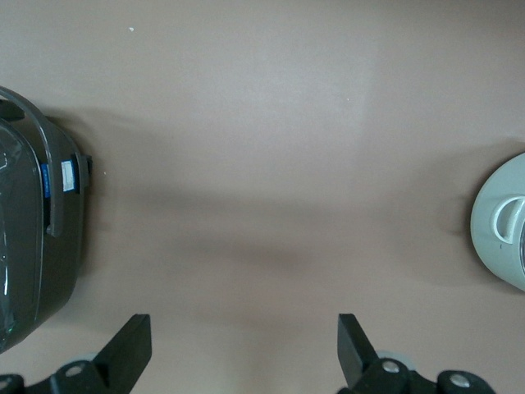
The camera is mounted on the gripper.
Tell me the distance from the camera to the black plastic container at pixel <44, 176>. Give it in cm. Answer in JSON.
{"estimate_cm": 41.9}
